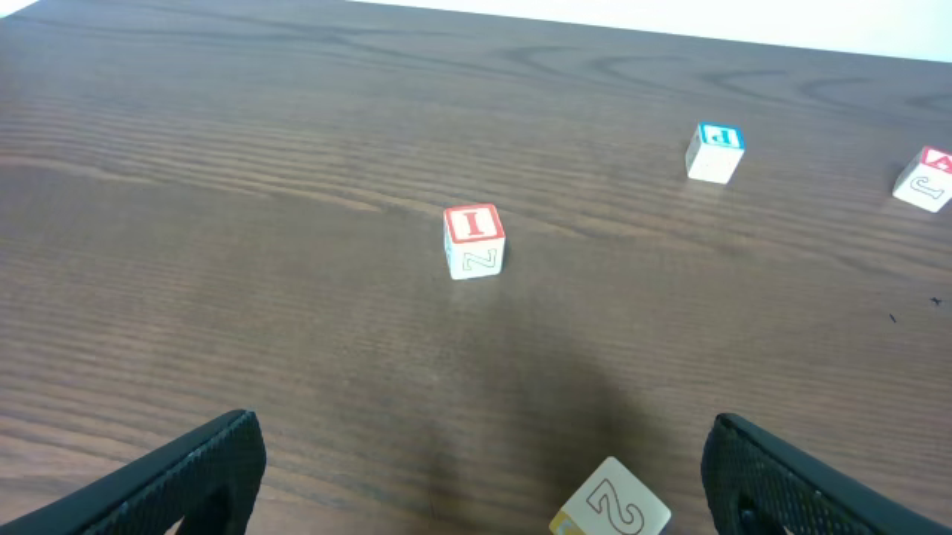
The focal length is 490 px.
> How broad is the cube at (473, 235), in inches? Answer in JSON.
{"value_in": 1.3}
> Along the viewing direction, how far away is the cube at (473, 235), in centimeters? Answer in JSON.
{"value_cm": 26.6}
